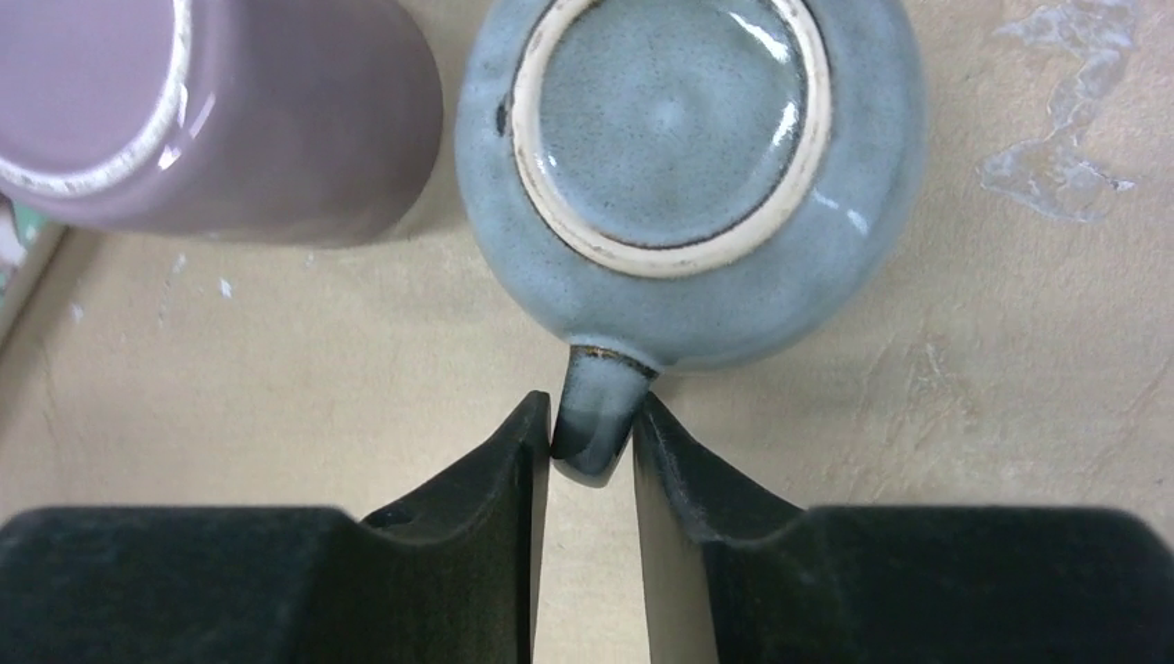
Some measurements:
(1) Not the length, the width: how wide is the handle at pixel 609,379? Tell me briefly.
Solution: 1.5 centimetres wide.
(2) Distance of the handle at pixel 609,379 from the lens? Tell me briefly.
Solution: Roughly 11.9 centimetres from the viewpoint.
